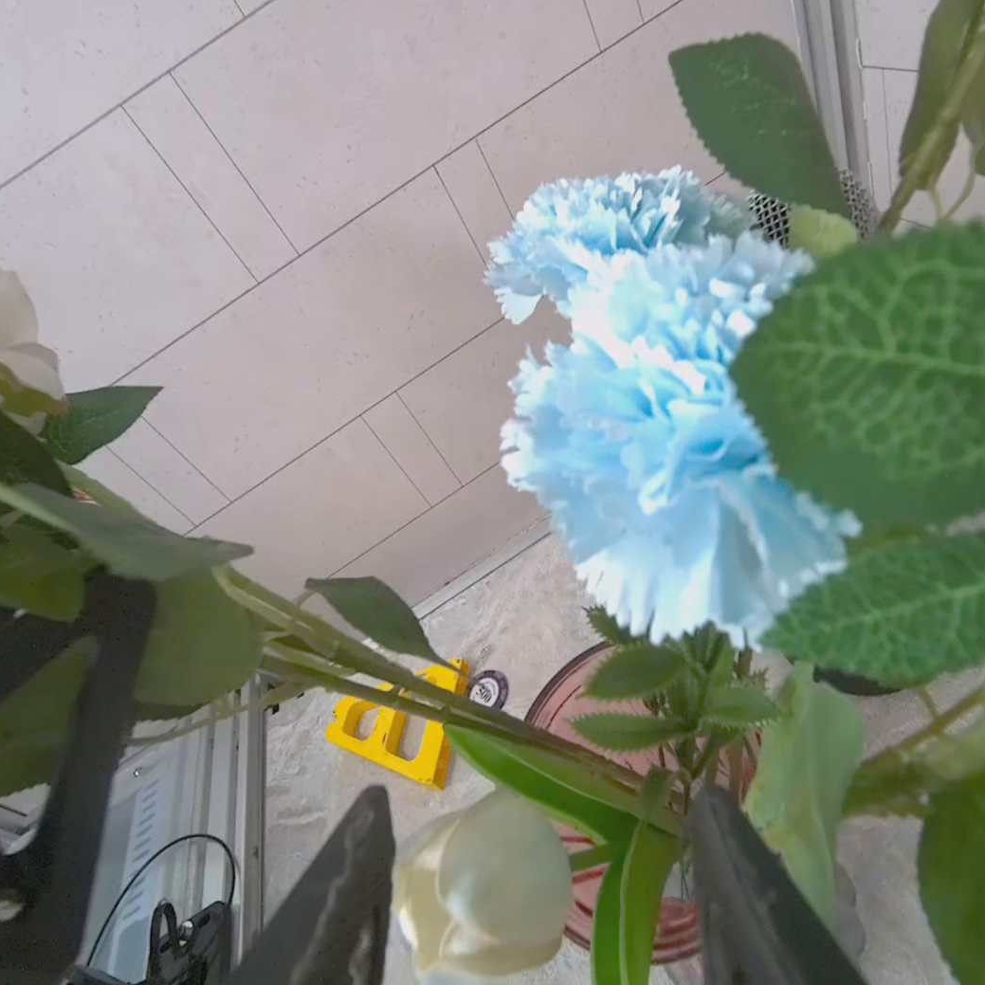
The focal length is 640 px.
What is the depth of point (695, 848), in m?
0.09
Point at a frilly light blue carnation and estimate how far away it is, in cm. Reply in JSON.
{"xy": [582, 220], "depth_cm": 16.4}
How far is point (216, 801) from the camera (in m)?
0.57
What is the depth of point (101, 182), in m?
0.43
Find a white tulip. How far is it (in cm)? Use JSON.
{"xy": [482, 900], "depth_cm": 13.9}
